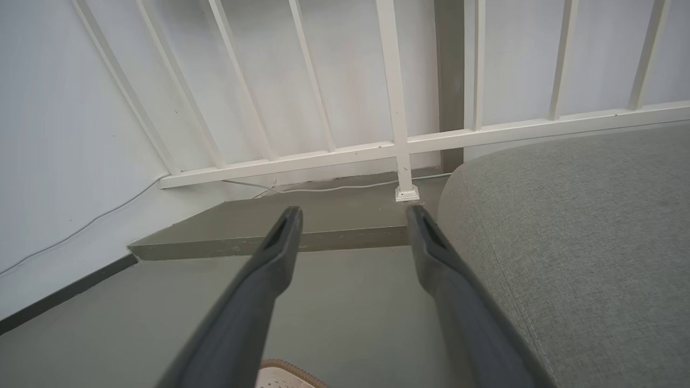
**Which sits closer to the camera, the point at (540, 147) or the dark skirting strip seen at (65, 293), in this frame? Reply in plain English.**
Of the point at (540, 147) and the dark skirting strip seen at (65, 293), the camera is closer to the point at (540, 147).

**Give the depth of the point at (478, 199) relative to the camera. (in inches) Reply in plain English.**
Judging by eye, the point at (478, 199) is 13.8 inches from the camera.

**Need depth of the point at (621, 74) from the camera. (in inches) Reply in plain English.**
Relative to the camera, the point at (621, 74) sits at a depth of 29.2 inches.

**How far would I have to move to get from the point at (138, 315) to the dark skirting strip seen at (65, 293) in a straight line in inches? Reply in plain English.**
The Euclidean distance from the point at (138, 315) to the dark skirting strip seen at (65, 293) measures 15.3 inches.

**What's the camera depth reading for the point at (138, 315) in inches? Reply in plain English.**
Looking through the camera, the point at (138, 315) is about 29.1 inches away.

